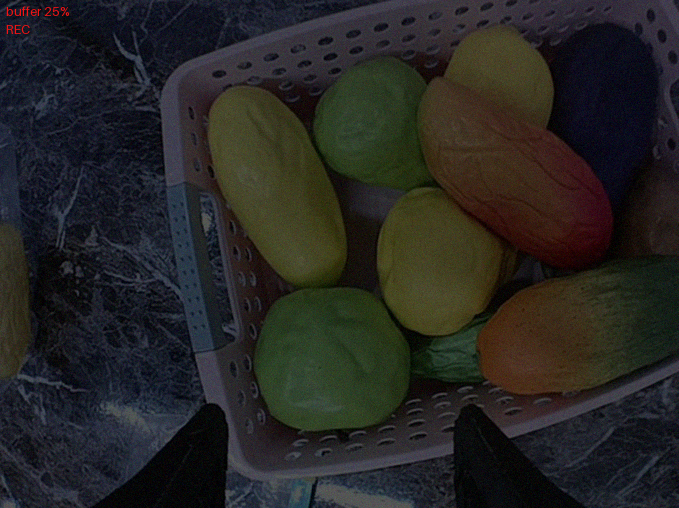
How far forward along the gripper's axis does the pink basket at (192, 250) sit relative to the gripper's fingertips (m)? Approx. 0.095 meters
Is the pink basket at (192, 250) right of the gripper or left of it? Left
